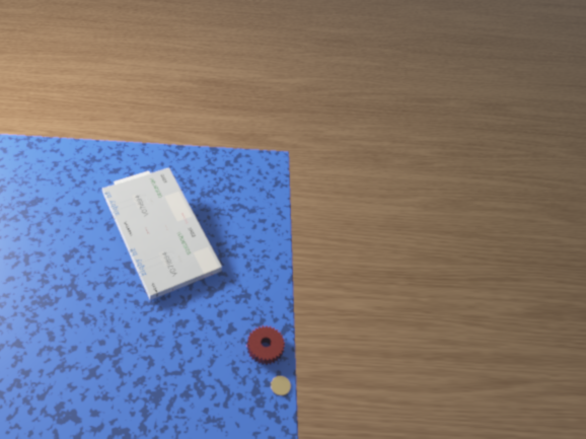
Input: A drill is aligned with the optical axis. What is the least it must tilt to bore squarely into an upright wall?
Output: 48°
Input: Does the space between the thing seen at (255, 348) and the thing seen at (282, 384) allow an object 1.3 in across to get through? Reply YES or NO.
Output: NO
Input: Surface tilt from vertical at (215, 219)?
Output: 90°
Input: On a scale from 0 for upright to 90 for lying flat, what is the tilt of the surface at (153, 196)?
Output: 81°
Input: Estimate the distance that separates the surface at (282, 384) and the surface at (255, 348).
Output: 2.2 in
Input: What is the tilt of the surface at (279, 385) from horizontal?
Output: 0°
